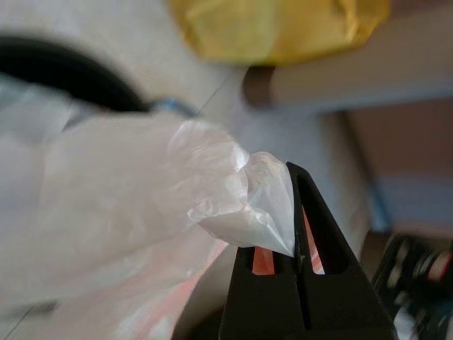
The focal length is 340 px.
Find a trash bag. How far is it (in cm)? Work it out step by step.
Position in the image: (269, 32)
Edge pixels: (181, 32), (371, 32)
Size in the image = 371 - 181 = 190 px
True size ≈ 38.7 cm
Depth = focal length × true size / size in the image = 340 × 38.7 / 190 = 69.3 cm
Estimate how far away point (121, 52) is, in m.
0.654
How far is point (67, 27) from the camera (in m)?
0.579
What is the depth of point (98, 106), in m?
0.399
